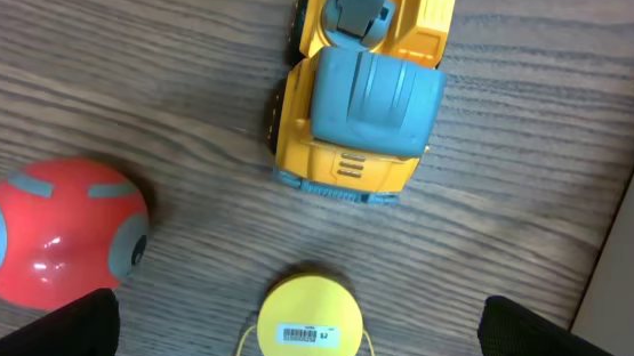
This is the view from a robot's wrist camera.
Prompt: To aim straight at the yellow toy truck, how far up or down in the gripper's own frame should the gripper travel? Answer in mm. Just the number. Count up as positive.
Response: +48

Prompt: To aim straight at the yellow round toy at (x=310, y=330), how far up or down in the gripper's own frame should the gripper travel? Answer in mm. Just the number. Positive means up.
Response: -69

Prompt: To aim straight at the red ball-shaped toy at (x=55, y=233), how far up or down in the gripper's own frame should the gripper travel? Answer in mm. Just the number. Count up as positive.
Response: +3

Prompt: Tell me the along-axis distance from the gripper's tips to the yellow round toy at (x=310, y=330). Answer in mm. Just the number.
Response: 53

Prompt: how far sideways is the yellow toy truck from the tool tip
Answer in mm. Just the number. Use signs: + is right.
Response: +19

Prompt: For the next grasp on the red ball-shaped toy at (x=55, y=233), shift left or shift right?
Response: left

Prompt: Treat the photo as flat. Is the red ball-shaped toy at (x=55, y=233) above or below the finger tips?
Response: above

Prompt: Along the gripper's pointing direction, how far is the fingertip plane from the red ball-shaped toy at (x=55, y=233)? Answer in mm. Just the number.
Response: 29

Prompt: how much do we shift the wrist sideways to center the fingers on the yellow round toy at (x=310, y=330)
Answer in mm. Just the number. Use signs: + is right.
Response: +4

